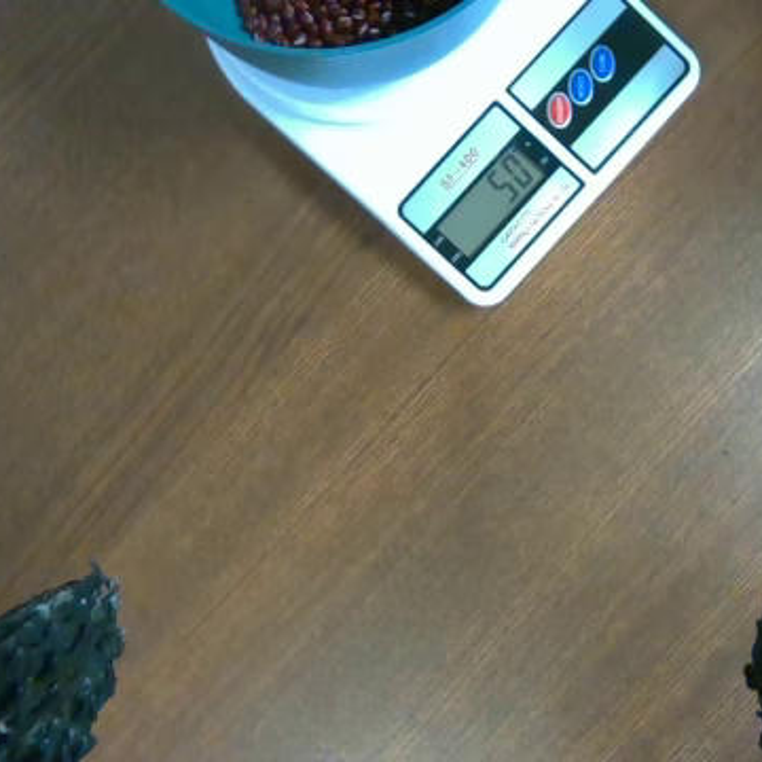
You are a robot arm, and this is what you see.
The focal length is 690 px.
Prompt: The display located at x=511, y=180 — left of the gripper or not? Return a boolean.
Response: False

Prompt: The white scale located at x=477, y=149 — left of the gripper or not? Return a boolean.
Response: False

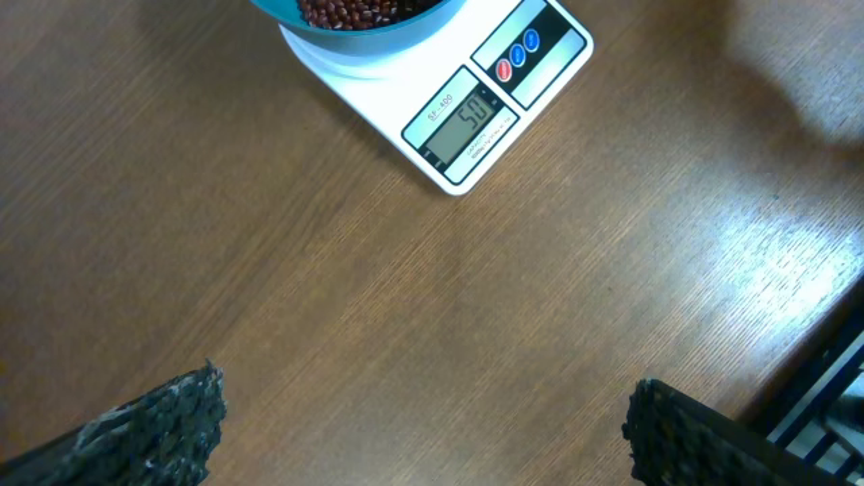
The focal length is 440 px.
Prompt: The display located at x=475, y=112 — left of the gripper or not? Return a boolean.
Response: False

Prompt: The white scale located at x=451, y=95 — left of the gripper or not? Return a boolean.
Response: False

